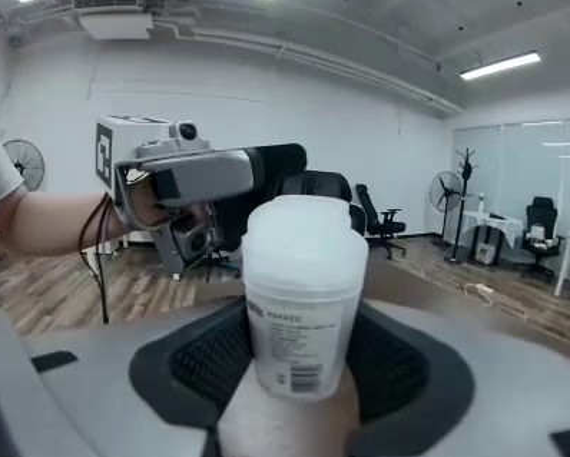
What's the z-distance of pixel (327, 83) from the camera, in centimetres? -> about 276.3 cm
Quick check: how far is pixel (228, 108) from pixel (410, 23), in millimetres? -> about 3104 mm
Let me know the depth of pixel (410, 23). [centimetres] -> about 206.9 cm
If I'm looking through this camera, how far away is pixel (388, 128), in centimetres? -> about 318.0 cm
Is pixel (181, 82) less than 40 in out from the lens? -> nope
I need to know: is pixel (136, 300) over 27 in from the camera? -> yep
